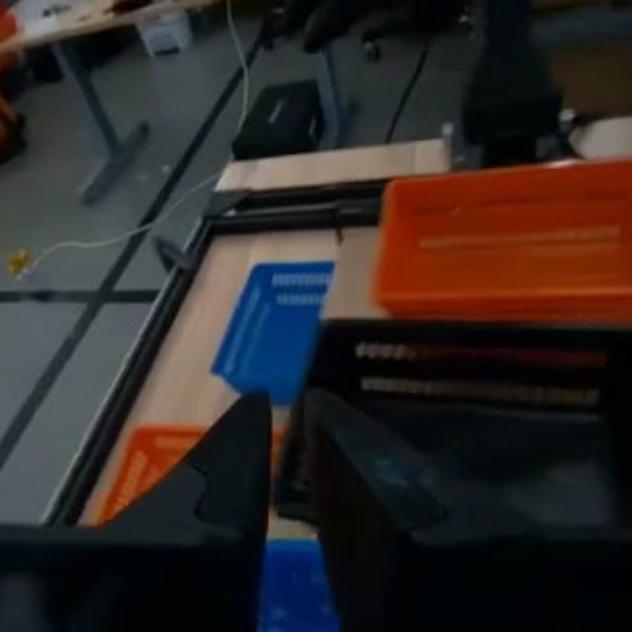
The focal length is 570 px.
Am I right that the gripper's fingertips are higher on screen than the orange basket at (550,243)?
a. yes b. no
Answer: b
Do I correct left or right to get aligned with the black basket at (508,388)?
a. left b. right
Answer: b
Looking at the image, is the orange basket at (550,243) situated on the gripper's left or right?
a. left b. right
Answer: b
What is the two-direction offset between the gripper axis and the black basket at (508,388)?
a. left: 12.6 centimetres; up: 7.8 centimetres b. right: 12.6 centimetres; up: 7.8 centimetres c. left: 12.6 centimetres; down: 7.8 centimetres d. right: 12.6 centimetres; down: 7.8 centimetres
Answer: d
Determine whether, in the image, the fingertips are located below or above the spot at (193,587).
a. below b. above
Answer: b
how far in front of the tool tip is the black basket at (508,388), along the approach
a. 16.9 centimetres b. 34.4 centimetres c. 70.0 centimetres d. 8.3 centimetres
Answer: a
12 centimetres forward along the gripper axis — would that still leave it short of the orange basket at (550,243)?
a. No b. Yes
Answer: b
